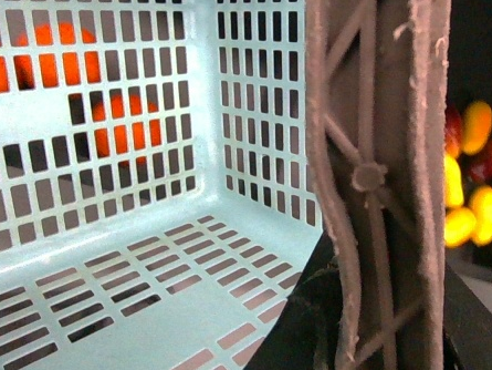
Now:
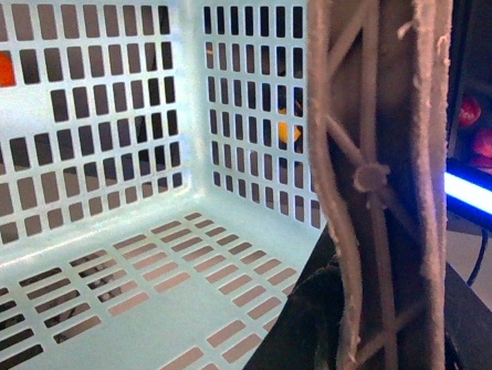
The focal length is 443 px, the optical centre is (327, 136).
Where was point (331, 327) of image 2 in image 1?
on the gripper
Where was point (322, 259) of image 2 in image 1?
on the gripper
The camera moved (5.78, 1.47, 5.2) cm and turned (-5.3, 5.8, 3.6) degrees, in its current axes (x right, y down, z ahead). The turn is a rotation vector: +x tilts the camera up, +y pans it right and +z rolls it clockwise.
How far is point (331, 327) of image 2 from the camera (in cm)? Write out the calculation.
Match in image 1: it moves with the camera, so can't triangulate
Depth by eye ≈ 7.0 cm
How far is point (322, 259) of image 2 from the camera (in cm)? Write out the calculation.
Match in image 1: it moves with the camera, so can't triangulate
Depth by eye ≈ 8.4 cm
